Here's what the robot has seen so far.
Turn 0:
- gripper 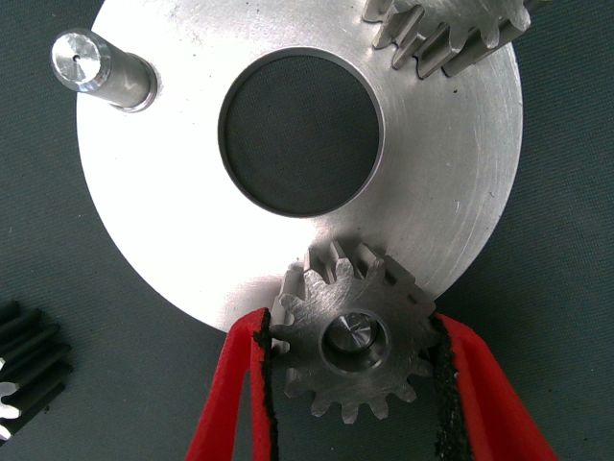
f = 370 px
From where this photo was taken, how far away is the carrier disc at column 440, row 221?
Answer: 120mm.
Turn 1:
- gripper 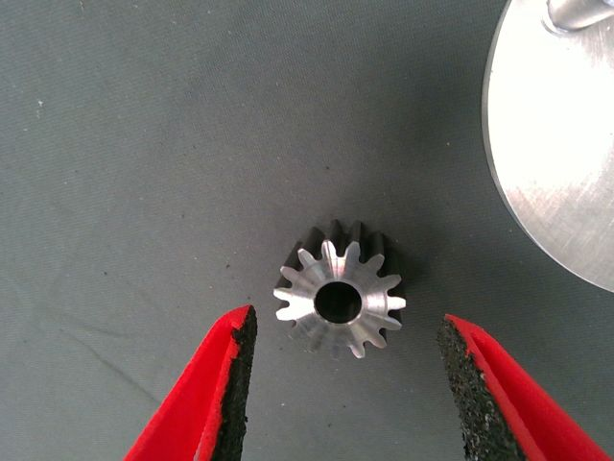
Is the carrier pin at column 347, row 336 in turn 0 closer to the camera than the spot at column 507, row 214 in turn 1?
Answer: Yes.
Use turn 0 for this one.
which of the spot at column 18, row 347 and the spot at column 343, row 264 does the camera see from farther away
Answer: The spot at column 18, row 347.
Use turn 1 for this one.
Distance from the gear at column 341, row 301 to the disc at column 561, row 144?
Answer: 84mm.
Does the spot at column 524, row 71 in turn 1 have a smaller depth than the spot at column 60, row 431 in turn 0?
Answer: Yes.
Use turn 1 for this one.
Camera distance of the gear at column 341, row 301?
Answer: 121mm.
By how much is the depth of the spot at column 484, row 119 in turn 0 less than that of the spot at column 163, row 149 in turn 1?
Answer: 21mm.
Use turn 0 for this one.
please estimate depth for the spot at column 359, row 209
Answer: 119mm.
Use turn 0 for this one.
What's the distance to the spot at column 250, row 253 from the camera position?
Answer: 120mm.
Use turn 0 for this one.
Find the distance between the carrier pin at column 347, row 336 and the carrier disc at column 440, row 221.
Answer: 51mm.
